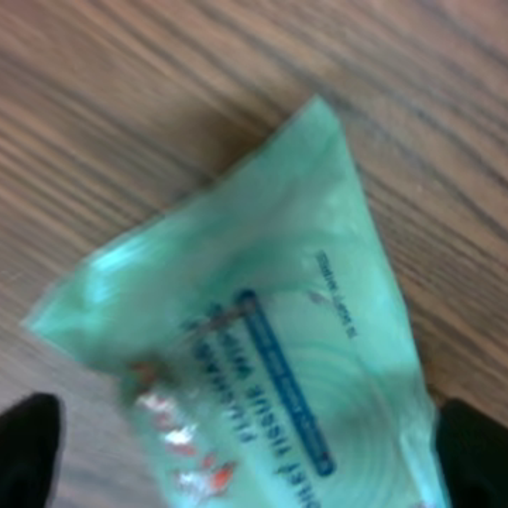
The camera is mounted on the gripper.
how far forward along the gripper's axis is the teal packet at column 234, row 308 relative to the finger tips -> Approx. 1.3 in.
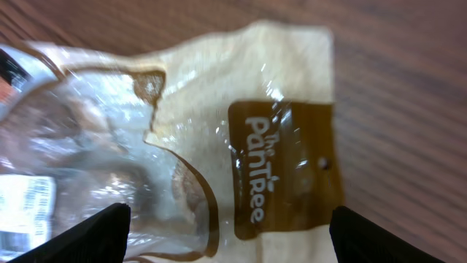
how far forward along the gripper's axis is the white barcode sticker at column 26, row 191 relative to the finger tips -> Approx. 1.3 in.
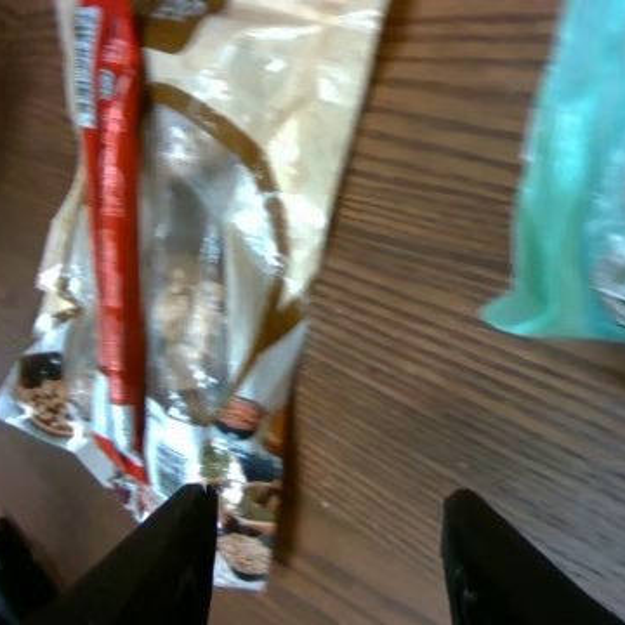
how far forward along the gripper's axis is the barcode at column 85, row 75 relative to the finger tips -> Approx. 3.9 in.
